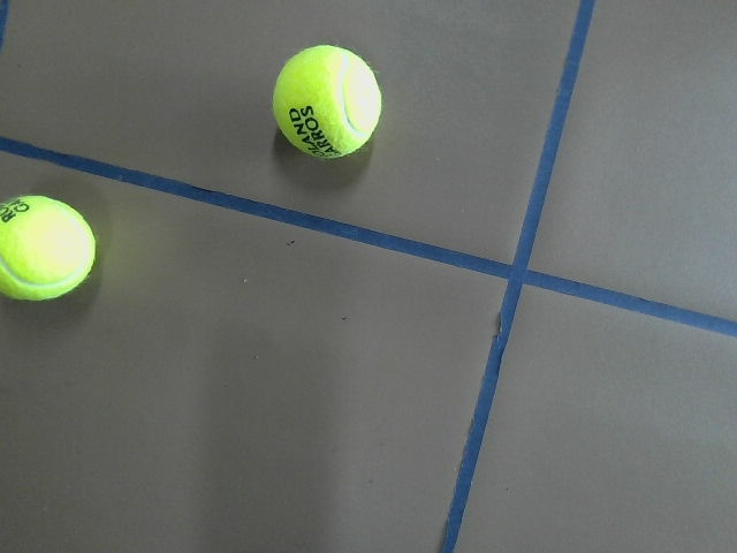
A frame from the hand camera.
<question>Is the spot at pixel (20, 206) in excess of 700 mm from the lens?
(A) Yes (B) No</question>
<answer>B</answer>
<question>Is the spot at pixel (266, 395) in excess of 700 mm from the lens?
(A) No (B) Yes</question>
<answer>A</answer>
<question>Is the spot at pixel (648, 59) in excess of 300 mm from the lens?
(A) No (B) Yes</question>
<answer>B</answer>
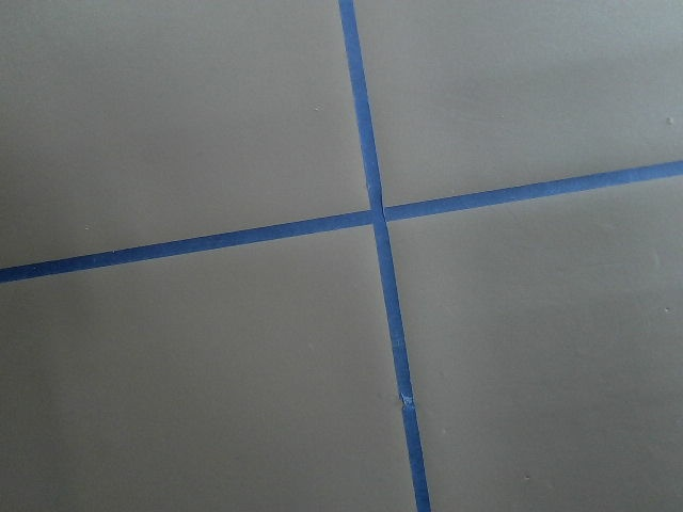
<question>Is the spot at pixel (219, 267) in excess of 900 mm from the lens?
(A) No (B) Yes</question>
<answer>A</answer>
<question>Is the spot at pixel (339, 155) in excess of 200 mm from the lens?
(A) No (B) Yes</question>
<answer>B</answer>
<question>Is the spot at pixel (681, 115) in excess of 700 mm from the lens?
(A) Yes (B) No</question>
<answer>B</answer>
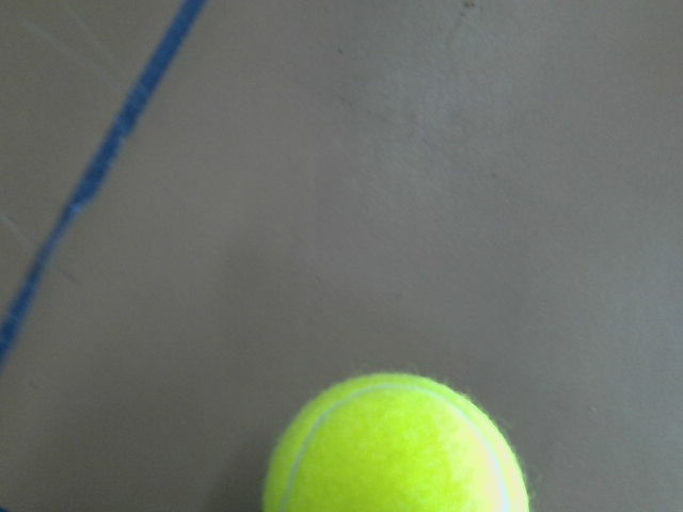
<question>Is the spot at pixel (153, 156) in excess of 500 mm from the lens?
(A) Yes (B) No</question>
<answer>B</answer>
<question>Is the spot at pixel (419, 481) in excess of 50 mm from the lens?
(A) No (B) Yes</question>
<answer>B</answer>
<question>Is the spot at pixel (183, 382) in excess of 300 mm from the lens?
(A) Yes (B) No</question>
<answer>B</answer>
